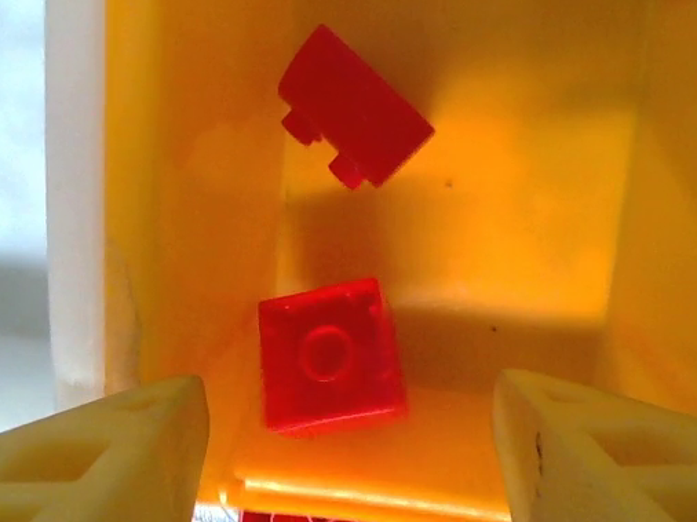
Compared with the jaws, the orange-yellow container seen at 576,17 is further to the right in the image.
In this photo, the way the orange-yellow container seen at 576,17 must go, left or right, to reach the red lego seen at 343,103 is left.
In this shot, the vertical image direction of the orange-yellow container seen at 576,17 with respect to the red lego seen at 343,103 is up.
